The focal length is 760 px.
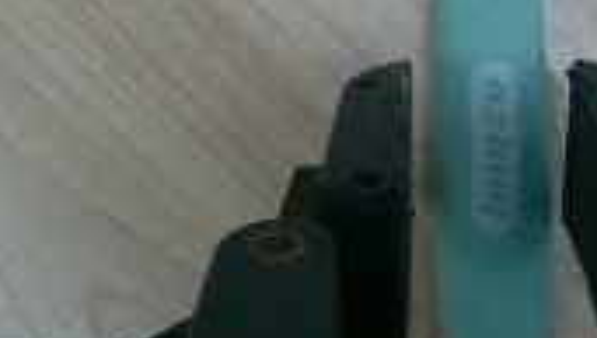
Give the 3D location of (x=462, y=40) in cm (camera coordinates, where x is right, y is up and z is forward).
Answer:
(2.1, 1.7, 9.5)

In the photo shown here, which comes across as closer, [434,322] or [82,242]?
[434,322]

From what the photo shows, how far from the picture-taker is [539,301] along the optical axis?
9.4 centimetres

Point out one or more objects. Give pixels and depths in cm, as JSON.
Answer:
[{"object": "green handle", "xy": [494, 182], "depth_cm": 9.3}]

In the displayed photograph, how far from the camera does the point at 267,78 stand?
0.12m

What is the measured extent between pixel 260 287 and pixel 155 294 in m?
0.06

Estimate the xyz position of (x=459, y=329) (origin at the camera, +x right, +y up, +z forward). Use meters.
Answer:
(0.020, -0.020, 0.095)

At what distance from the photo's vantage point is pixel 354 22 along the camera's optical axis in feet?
0.38

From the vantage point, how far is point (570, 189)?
0.09m

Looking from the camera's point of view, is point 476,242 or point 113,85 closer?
point 476,242

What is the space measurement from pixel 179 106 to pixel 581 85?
0.199ft

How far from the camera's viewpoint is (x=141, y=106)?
4.72 inches

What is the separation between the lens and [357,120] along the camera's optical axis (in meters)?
0.08

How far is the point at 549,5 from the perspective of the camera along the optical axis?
11.0cm

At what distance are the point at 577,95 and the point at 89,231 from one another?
0.247ft

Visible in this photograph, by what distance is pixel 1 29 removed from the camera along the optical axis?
0.396ft
